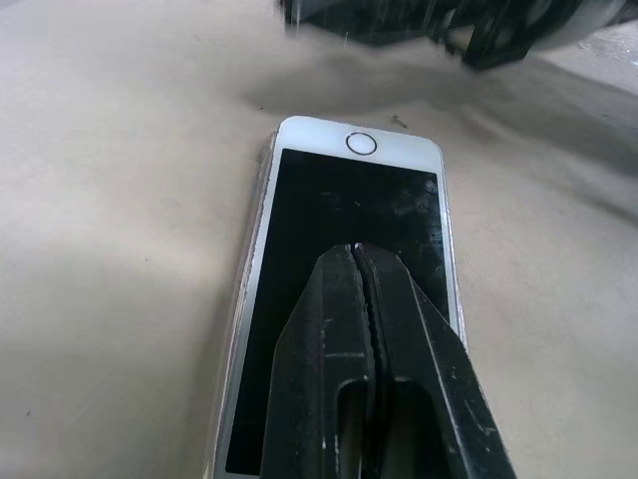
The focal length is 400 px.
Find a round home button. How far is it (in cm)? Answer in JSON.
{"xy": [362, 144], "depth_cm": 13.5}
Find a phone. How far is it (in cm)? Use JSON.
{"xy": [342, 184], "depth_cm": 12.4}
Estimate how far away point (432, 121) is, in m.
0.165
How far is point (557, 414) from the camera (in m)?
0.105
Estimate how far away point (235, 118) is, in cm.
14.8
